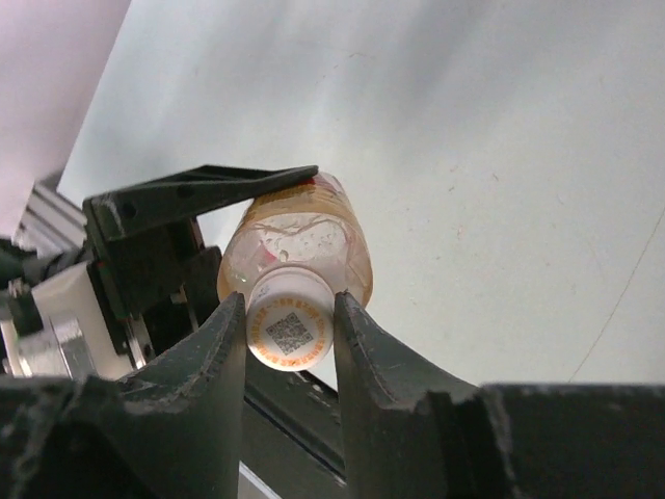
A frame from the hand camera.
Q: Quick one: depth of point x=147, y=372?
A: About 83 mm
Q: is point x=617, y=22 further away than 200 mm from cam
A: Yes
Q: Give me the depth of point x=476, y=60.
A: About 413 mm
